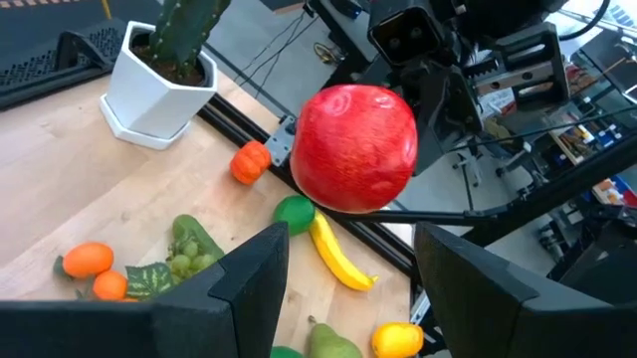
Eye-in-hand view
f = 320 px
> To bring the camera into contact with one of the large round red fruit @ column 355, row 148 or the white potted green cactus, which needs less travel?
the large round red fruit
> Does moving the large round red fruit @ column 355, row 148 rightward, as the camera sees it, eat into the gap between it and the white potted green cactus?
no
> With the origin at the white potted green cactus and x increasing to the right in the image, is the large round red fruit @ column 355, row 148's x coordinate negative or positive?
positive
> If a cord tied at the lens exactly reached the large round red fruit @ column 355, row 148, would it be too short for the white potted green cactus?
yes
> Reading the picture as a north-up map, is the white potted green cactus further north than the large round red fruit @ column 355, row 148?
yes
